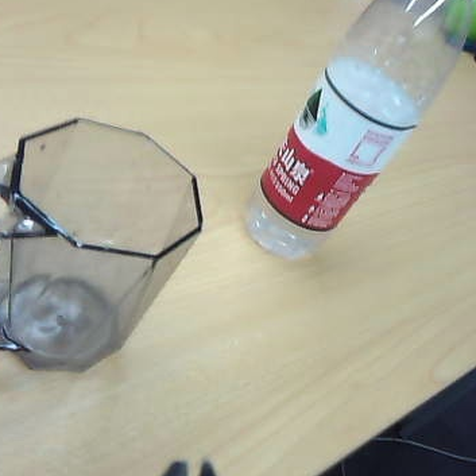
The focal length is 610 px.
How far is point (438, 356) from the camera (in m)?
0.44
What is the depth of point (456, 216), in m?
0.60
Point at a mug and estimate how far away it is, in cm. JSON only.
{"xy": [100, 220], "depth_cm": 30.1}
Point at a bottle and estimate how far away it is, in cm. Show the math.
Position in the image: (394, 58)
Edges: (331, 60), (419, 116)
Span in pixels = √((419 - 331)² + (116 - 60)²) = 104 px
Actual span ≈ 6.3 cm
Distance from the camera = focal length · actual span / span in pixels = 610 · 6.3 / 104 = 37.0 cm
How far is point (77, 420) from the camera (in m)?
0.29
